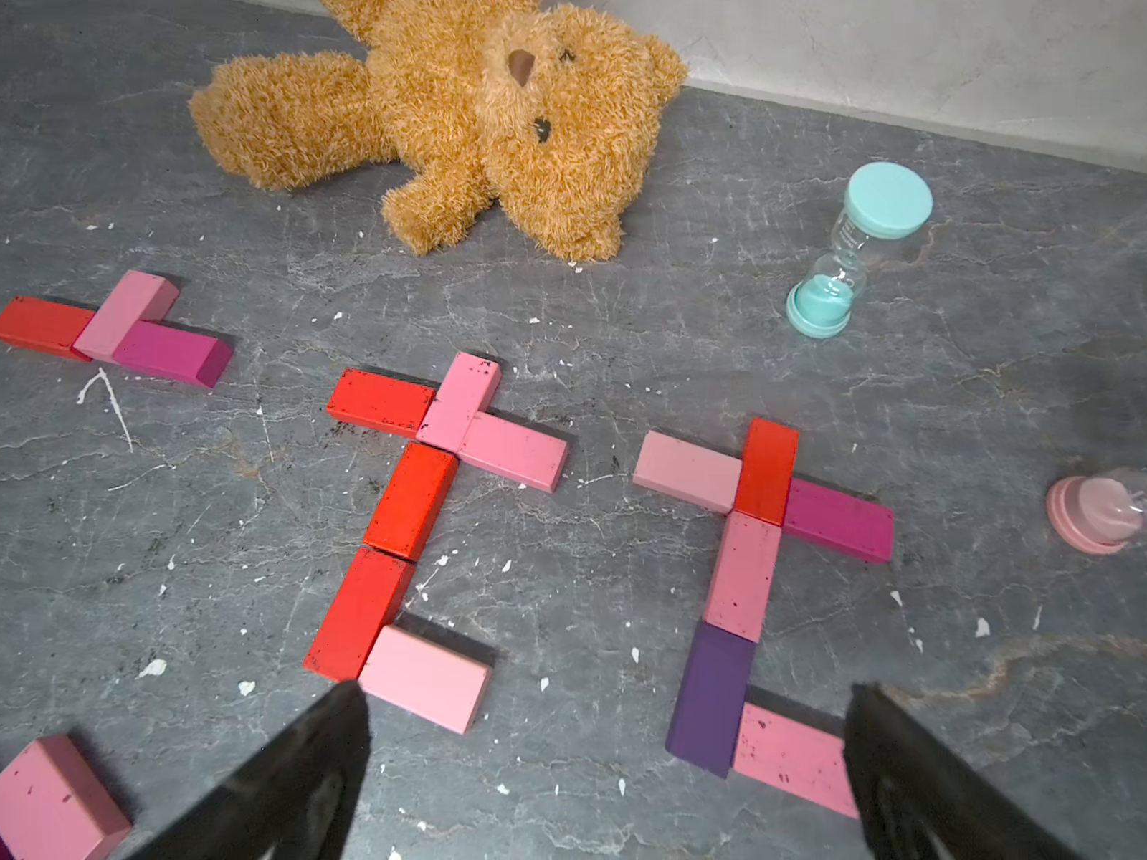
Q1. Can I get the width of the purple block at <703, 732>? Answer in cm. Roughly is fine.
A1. 3 cm

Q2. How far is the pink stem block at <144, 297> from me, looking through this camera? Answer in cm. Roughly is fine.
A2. 32 cm

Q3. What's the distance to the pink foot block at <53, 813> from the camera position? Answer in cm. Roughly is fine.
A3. 22 cm

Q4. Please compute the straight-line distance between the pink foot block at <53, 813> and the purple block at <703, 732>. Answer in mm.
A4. 302 mm

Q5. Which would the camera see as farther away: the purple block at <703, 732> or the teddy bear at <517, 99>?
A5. the teddy bear

